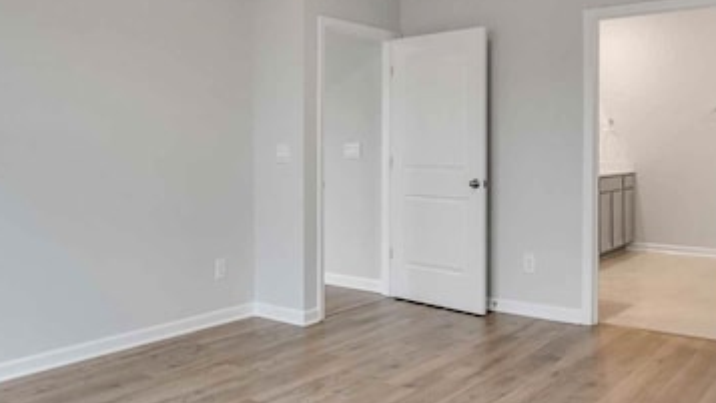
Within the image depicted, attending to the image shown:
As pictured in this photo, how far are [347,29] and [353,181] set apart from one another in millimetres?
1398

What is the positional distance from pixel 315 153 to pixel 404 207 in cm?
97

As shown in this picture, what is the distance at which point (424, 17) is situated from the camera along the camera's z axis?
17.4ft

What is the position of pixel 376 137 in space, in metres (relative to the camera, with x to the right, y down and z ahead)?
(0.15, -0.53, 5.65)

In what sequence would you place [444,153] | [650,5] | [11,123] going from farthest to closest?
[444,153], [650,5], [11,123]

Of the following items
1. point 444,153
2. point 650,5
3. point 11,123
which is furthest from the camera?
point 444,153

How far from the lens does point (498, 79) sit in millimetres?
4969

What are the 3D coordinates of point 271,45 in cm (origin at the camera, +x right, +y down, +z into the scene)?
(-60, -109, 476)

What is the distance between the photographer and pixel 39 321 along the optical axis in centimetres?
378

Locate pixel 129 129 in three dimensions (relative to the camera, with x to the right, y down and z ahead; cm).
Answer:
(-136, -43, 413)

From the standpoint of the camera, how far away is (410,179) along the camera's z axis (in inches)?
210

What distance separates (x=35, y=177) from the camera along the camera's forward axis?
370 centimetres

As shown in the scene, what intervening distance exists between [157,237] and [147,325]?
533mm

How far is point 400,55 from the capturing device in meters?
5.28

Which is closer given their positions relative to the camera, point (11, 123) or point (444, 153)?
point (11, 123)

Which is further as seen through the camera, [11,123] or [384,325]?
[384,325]

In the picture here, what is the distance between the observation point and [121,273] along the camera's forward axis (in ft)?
13.7

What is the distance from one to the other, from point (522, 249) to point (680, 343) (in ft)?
3.77

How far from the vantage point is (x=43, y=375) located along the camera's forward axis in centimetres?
373

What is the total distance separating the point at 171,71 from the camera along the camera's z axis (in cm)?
434

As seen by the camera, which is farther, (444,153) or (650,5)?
(444,153)

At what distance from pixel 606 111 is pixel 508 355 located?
15.7ft

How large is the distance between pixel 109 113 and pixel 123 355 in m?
1.39
